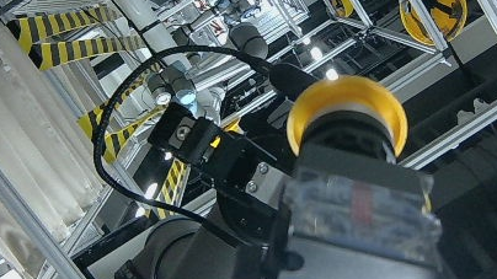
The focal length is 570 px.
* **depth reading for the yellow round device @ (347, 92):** 0.18 m
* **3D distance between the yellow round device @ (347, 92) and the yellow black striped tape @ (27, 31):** 1.95 m
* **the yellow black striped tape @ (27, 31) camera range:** 1.91 m
